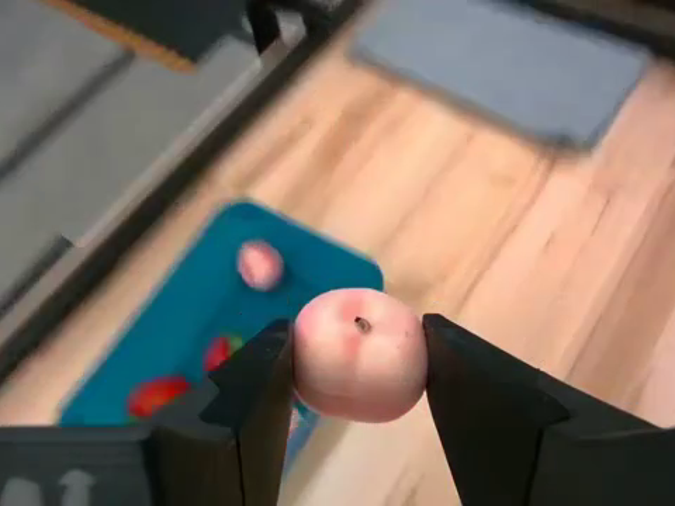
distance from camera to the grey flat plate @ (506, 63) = 411 mm.
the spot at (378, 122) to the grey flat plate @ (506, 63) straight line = 126 mm.
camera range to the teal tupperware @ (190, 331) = 322 mm.
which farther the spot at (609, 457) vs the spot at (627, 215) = The spot at (627, 215).
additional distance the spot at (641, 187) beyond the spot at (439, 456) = 67 mm.
